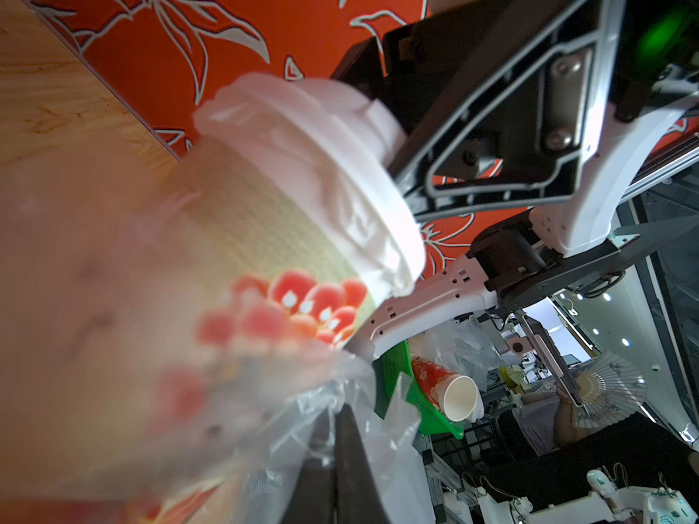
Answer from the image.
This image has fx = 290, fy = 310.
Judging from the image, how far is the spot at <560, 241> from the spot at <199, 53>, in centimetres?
About 63.9 cm.
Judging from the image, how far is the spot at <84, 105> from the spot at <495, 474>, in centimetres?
About 125.0 cm.
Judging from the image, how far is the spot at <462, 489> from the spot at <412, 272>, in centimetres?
About 96.6 cm.
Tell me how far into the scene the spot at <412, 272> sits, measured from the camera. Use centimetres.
About 9.0 cm.
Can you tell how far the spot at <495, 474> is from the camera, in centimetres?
About 90.6 cm.
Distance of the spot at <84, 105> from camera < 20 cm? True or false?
False.
